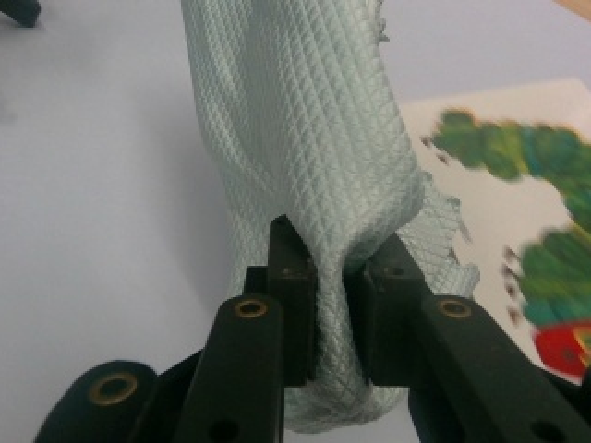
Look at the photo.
more distant of point x=582, y=135 / the pale green quilted cloth near x=307, y=139 = point x=582, y=135
the green caterpillar near x=567, y=205 z distance from camera = 224 mm
point x=359, y=154 or point x=87, y=181 nearer camera = point x=359, y=154
est. distance the pale green quilted cloth near x=307, y=139 to the green caterpillar near x=567, y=205 = 202 mm
